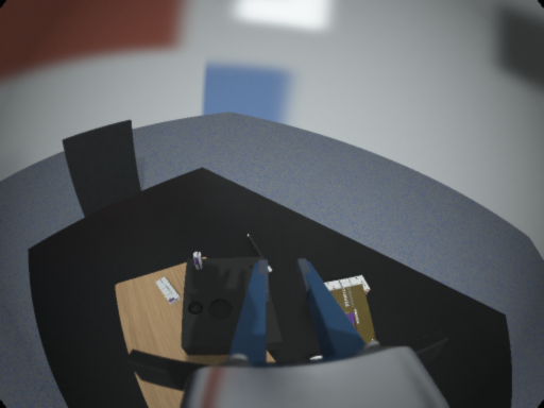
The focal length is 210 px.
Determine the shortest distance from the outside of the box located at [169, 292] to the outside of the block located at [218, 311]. 1.5 cm
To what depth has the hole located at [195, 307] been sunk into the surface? 1.8 cm
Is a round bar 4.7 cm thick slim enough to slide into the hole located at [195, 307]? no
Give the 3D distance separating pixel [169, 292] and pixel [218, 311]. 10.9 cm
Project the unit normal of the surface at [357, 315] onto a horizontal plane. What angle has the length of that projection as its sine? 22 degrees
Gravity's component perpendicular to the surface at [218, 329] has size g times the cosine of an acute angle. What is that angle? 0 degrees
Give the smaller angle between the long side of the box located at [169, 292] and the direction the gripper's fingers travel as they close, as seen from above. 42 degrees
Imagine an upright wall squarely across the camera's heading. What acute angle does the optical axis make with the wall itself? 57 degrees
